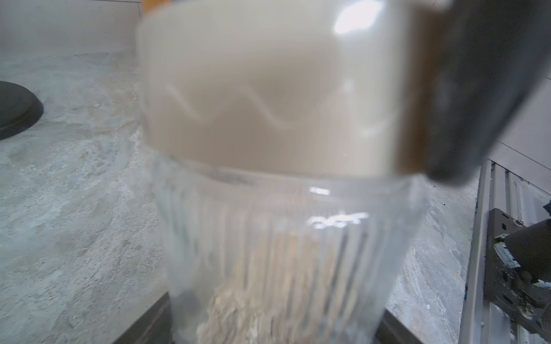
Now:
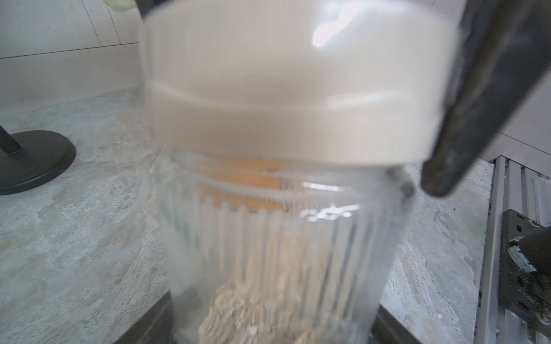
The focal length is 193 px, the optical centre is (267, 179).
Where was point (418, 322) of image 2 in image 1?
[407, 311]
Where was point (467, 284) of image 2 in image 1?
[454, 277]
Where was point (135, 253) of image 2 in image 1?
[104, 224]
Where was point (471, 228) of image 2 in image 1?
[459, 223]
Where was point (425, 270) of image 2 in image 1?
[415, 261]
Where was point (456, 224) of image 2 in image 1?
[445, 218]
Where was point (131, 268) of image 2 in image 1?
[99, 240]
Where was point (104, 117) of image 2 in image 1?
[80, 77]
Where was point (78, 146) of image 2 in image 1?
[46, 104]
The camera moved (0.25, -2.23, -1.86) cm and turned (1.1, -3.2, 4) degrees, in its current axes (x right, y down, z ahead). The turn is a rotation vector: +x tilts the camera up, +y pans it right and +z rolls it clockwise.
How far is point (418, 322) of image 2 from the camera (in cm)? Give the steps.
Match in image 1: (407, 311)
Lens distortion: small, but non-square pixels can throw off triangulation
Depth by eye: about 21.1 cm
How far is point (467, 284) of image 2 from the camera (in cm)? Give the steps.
Match in image 1: (454, 277)
Lens distortion: small, but non-square pixels can throw off triangulation
Depth by eye: about 24.6 cm
